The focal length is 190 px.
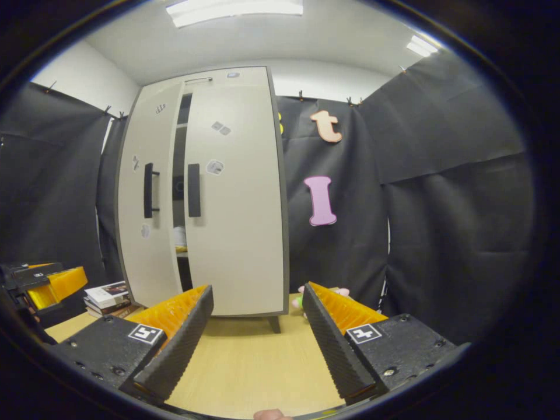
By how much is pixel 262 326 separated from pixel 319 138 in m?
1.16

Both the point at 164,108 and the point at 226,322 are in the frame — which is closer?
the point at 164,108

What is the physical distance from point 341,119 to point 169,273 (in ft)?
4.44

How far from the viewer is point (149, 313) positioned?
76 millimetres

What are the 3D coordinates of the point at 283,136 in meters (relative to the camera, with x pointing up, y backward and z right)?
(0.519, -1.080, 0.035)

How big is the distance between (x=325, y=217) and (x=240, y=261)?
69.6 cm

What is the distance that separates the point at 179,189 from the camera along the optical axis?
2.338 ft

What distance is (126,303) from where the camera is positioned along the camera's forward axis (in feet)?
1.51

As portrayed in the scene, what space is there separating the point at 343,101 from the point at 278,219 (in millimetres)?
1283

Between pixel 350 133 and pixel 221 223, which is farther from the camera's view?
pixel 350 133

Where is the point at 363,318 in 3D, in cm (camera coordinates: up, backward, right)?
(-7.1, -8.5, 5.3)

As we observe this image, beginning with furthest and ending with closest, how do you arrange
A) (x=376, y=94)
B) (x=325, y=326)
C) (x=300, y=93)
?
(x=300, y=93)
(x=376, y=94)
(x=325, y=326)

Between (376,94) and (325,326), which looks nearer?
(325,326)

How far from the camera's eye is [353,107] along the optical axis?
1126mm

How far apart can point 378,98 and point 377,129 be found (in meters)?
0.26

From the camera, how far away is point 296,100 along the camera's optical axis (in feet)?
3.67

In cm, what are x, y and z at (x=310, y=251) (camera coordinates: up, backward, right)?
(-26.8, -103.6, 17.6)

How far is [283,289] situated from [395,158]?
972mm

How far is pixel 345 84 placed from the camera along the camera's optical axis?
1.18 meters

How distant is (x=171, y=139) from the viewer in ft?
1.29

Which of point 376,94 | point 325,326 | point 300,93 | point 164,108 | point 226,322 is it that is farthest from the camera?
point 300,93

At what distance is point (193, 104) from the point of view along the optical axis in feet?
1.53

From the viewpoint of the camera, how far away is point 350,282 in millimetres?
1033
